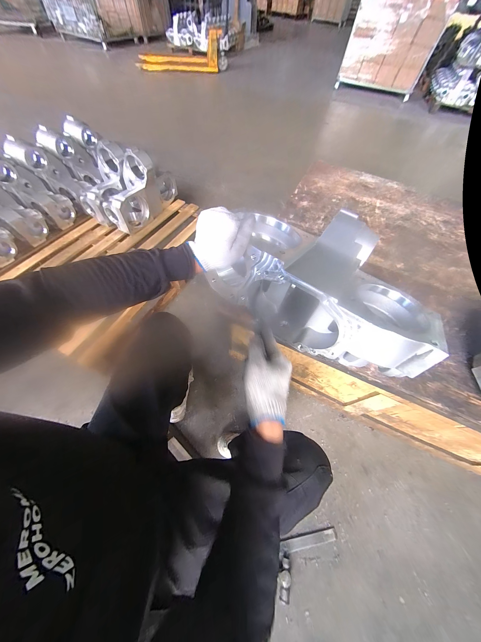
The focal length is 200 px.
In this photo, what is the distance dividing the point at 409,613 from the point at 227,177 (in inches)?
92.51

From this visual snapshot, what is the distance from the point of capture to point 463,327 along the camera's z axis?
51.0 centimetres

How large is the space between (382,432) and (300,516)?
2.108ft

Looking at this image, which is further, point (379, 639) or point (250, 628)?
point (379, 639)

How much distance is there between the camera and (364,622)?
58.4 centimetres

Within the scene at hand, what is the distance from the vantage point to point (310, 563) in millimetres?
634

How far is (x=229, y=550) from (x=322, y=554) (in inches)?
27.29

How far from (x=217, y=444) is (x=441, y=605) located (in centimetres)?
78.6

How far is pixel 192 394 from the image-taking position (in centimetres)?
91.8

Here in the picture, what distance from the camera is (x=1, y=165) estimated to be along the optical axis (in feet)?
2.94

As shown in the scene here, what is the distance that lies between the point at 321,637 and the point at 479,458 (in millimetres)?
725

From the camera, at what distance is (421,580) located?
624mm

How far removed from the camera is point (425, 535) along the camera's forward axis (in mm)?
677

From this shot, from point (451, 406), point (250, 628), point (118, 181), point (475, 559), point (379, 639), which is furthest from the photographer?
point (118, 181)

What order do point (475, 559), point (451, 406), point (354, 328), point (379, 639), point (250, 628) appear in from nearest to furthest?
point (250, 628) → point (354, 328) → point (451, 406) → point (379, 639) → point (475, 559)

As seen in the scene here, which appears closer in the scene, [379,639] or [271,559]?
[271,559]

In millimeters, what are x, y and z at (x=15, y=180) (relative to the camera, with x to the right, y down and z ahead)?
(-1030, -644, 929)

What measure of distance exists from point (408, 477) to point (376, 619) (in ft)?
1.34

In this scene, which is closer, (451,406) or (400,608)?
(451,406)

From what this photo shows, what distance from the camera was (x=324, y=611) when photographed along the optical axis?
594 millimetres

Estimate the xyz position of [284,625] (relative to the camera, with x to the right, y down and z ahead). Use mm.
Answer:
(122, 845, 562)

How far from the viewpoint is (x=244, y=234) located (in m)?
0.34

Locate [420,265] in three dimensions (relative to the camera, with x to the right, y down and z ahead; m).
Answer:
(0.542, -0.167, 0.610)
